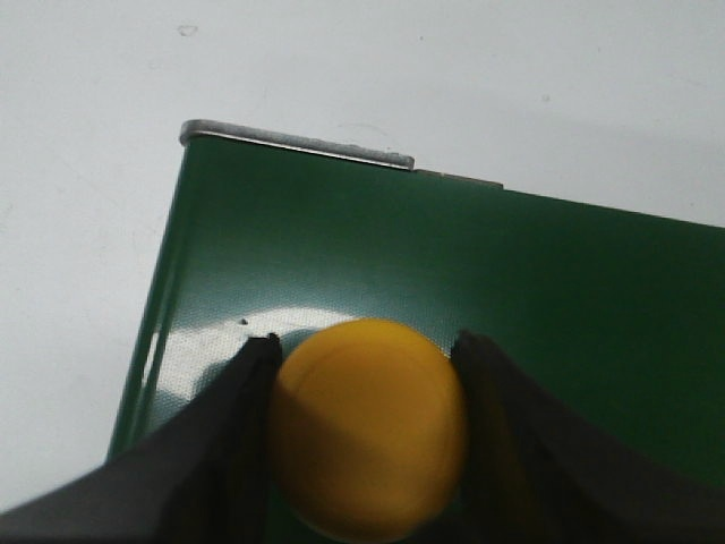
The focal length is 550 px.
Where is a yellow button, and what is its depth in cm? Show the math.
Position in the image: (368, 410)
Edges: (269, 430), (465, 430)
Size in pixels = 465 − 269 = 196 px
Actual size ≈ 3.9 cm
Depth = focal length × actual size / size in pixels = 550 × 3.9 / 196 = 10.9 cm
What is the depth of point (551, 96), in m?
0.287
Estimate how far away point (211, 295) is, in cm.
17.8
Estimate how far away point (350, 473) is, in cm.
10.4
